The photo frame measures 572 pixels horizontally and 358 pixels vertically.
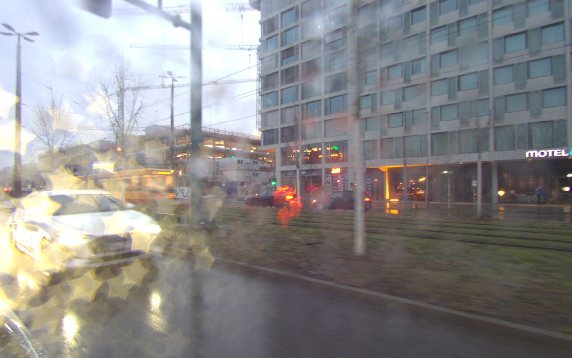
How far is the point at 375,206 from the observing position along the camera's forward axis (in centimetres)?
2074

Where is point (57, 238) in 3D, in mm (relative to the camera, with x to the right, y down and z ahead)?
(-3982, 1006, 5440)

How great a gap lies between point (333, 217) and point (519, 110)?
26.8 metres

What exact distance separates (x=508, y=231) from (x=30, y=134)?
936 inches

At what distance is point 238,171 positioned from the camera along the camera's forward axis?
70815 millimetres

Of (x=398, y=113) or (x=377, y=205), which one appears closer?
(x=377, y=205)

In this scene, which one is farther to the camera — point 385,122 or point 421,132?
point 385,122

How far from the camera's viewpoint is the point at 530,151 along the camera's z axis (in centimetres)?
3125

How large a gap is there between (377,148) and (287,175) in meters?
16.6

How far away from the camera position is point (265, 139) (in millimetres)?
54300

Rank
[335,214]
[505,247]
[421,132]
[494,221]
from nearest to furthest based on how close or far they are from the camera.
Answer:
1. [505,247]
2. [494,221]
3. [335,214]
4. [421,132]

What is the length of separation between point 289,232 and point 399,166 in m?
32.3

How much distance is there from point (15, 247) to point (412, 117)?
122 ft

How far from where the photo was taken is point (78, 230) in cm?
566

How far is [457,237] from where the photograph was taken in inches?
323

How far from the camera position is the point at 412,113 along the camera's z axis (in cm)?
3688

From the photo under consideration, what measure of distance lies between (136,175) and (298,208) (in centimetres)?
1414

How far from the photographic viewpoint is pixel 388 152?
38.6 meters

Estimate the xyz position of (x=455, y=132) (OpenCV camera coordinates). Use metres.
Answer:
(17.73, -4.75, 33.62)

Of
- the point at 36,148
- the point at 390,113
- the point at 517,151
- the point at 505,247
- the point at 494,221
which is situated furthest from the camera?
the point at 390,113

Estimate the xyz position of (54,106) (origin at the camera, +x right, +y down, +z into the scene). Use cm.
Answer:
(-1399, -424, 1895)

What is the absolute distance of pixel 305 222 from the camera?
1199 centimetres

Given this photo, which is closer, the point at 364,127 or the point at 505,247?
the point at 505,247
